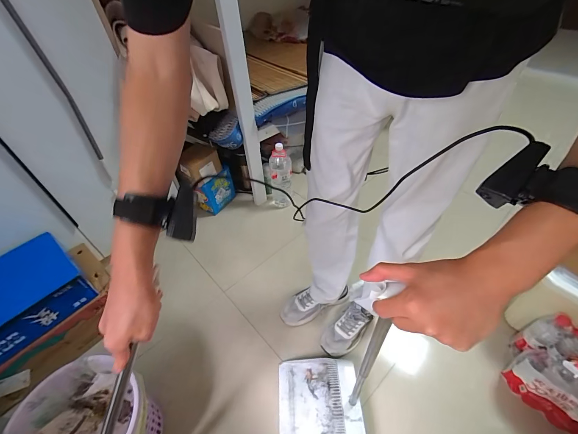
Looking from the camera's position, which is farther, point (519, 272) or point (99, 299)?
point (99, 299)

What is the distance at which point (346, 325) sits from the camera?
2.973 feet

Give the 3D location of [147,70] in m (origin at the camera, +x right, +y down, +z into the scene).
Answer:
(-0.155, -0.161, 0.306)

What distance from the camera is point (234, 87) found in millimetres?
1005

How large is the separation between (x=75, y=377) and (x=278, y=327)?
0.591 meters

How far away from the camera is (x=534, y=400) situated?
0.775 m

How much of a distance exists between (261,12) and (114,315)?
1989mm

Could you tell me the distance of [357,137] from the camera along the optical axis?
0.546 metres

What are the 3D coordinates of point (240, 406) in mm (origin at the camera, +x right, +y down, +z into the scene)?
(-146, 574, 844)

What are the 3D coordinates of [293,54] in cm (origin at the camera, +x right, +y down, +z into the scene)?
(2.6, -106.3, 182.4)

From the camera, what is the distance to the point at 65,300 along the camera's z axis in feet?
2.750

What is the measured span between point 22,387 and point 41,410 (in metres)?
0.319

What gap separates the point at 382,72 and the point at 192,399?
104.3 centimetres

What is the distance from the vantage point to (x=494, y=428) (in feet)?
2.646

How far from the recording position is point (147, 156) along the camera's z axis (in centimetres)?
32.5

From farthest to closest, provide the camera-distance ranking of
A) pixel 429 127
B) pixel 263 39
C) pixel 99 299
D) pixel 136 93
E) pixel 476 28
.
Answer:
pixel 263 39 → pixel 99 299 → pixel 429 127 → pixel 476 28 → pixel 136 93

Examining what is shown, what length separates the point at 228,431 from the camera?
79.9cm

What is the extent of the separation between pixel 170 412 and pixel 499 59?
1162 mm

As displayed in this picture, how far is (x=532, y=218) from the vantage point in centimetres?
25.6

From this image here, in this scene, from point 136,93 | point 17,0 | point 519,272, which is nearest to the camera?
point 519,272

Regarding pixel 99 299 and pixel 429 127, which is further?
pixel 99 299

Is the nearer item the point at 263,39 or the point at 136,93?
the point at 136,93

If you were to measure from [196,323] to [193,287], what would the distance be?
13.9 centimetres
